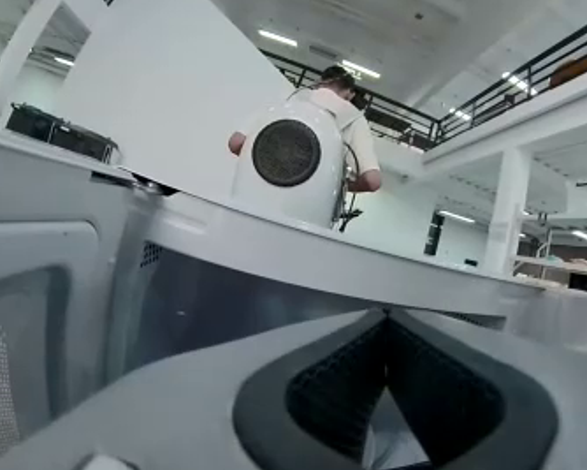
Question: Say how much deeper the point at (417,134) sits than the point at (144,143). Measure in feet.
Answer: 4.9 feet

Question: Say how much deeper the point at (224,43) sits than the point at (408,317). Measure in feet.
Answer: 8.7 feet

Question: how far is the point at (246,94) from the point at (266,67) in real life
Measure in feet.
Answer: 1.3 feet

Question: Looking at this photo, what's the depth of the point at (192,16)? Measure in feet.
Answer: 8.7 feet

